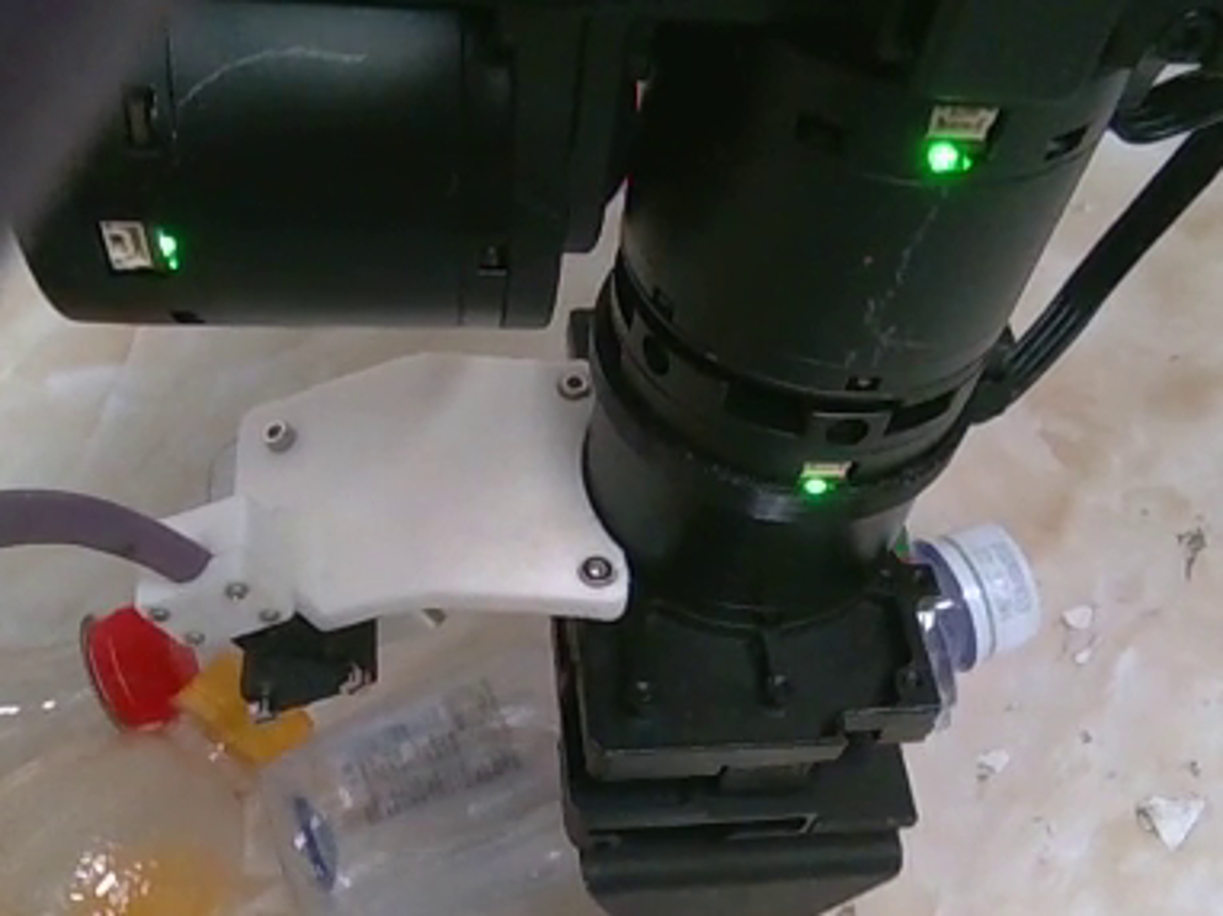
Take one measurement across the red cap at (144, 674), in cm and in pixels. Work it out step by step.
True span ≈ 2.9 cm
Edge pixels: (126, 611), (159, 721)
Span in pixels = √((159 − 126)² + (721 − 611)²) = 115 px
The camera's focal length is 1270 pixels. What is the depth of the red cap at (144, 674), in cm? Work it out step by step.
Depth = focal length × true span / span in pixels = 1270 × 2.9 / 115 = 32.0 cm
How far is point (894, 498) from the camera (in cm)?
18.8
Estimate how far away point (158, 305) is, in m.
0.143
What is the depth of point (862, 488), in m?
0.181
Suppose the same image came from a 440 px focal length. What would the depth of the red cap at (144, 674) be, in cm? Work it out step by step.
Depth = focal length × true span / span in pixels = 440 × 2.9 / 115 = 11.1 cm
